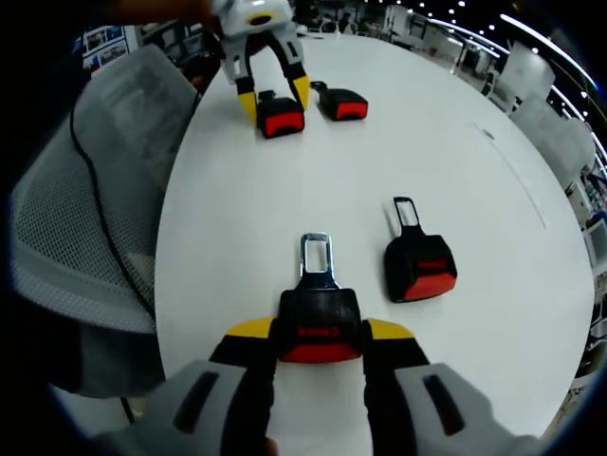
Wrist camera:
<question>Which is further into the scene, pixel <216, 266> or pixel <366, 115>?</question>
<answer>pixel <366, 115></answer>
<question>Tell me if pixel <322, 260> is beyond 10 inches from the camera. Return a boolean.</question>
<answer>false</answer>
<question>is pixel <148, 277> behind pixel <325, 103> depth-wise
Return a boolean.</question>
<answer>false</answer>
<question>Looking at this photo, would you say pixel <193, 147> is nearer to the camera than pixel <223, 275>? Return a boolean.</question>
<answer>false</answer>
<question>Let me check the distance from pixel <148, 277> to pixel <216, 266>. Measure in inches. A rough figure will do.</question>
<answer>3 inches</answer>
